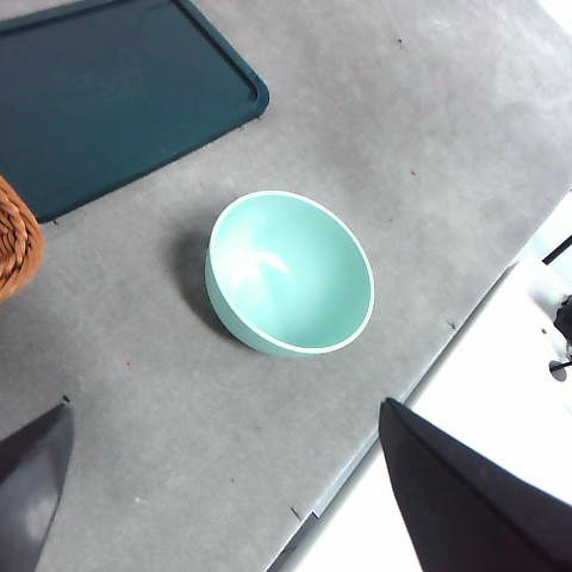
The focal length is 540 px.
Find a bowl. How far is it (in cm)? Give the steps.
Position in the image: (288, 274)
Edge pixels: (205, 272), (371, 272)
Size in pixels = 371 - 205 = 166 px
Physical size ≈ 11.8 cm
Distance from the camera = focal length × physical size / size in pixels = 540 × 11.8 / 166 = 38.4 cm
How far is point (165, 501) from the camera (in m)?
0.316
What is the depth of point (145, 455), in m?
0.324
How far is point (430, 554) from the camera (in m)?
0.098
